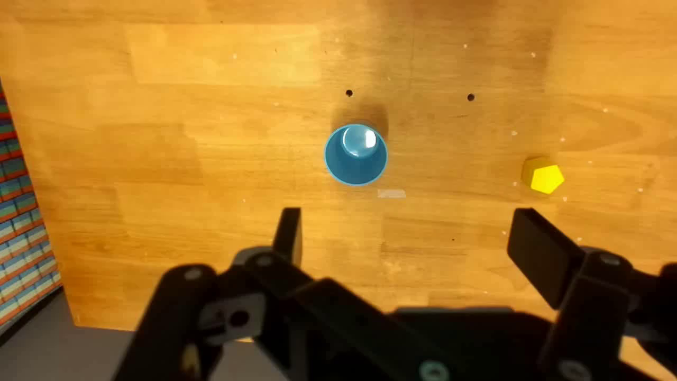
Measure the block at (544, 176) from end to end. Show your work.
Real size ≈ 5.3 cm
Endpoints: (525, 161), (557, 187)
Apparent size = √((557 − 525)² + (187 − 161)²) = 41 px
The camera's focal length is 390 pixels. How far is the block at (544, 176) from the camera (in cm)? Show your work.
Distance from the camera = focal length × real size ÷ apparent size = 390 × 5.3 ÷ 41 = 50.4 cm
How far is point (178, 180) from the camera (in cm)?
62.8
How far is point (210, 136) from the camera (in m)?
0.59
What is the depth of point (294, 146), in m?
0.58
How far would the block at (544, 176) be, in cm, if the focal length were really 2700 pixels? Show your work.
Distance from the camera = focal length × real size ÷ apparent size = 2700 × 5.3 ÷ 41 = 349.0 cm
